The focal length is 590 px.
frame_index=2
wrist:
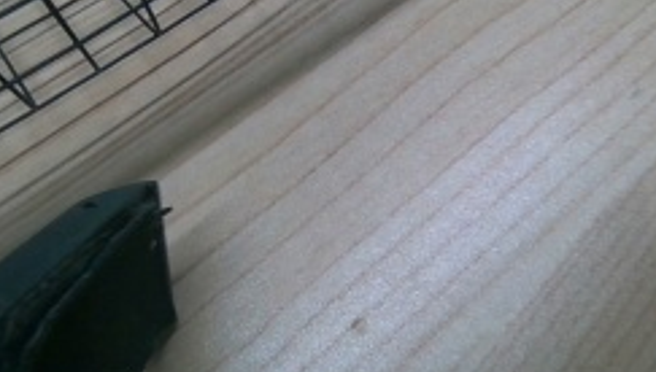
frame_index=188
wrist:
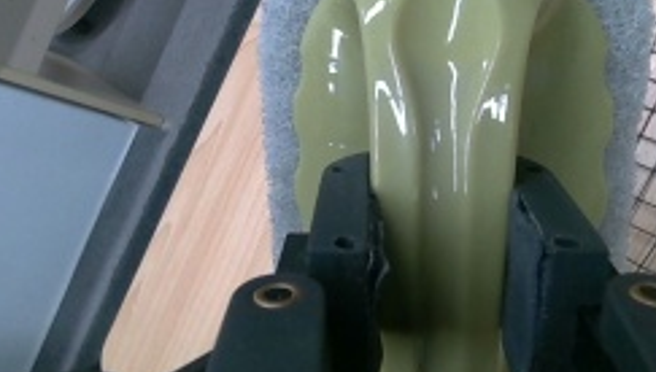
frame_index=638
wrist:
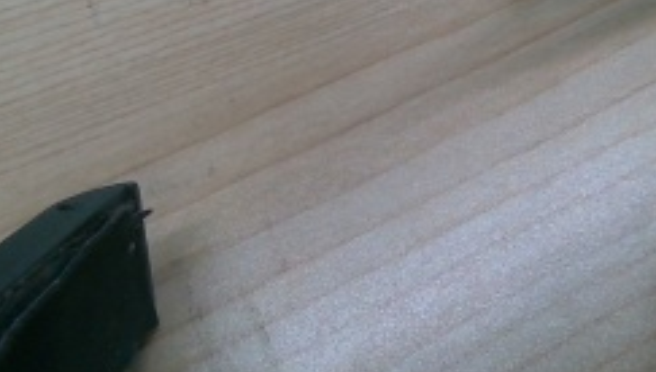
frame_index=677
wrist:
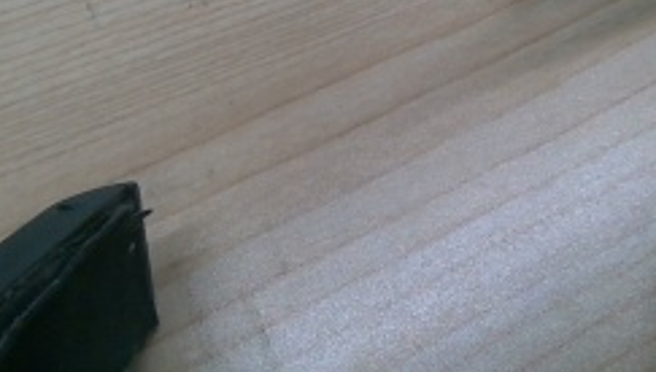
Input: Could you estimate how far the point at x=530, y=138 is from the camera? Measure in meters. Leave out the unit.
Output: 0.110
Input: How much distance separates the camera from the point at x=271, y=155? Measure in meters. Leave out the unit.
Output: 0.112
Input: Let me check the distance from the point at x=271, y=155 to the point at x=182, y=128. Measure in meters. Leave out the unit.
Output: 0.019
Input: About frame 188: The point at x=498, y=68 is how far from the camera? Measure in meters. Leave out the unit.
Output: 0.083
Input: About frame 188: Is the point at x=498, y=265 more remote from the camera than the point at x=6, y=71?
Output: nope
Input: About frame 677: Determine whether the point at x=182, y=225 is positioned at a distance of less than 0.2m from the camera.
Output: yep
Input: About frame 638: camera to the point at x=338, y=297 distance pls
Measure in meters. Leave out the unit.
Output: 0.100
